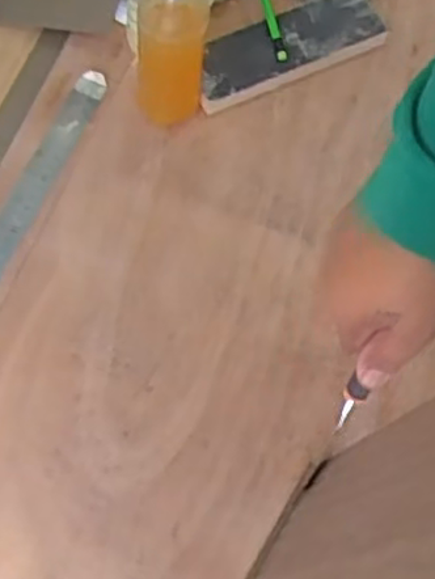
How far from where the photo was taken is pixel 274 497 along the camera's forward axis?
604 mm

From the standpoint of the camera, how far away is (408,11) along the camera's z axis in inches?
30.01

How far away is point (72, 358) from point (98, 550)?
0.135 m

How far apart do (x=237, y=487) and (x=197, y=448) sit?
0.039 metres

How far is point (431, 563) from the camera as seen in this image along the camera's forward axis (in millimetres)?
274

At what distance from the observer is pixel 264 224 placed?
68.0cm

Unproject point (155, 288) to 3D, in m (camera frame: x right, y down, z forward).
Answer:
(-0.049, -0.001, 0.651)

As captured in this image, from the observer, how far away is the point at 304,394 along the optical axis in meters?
0.633

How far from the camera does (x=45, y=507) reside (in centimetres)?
58.2

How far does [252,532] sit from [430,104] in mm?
320

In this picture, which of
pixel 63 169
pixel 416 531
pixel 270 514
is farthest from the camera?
pixel 63 169

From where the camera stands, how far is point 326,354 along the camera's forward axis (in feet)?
2.107

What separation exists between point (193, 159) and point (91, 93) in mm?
107

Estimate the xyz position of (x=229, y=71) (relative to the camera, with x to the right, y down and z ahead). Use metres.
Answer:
(0.010, -0.186, 0.703)

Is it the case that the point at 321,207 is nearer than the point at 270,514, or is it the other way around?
the point at 270,514

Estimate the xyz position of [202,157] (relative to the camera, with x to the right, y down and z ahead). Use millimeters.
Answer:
(-13, -111, 697)

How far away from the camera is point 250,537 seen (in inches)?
23.45

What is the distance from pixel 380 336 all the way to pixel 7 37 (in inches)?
17.32

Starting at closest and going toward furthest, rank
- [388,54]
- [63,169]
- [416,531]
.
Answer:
[416,531] → [63,169] → [388,54]

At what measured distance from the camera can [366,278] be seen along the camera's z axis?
1.632 feet

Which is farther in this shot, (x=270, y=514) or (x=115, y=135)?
(x=115, y=135)

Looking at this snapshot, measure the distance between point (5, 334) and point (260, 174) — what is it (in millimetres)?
245
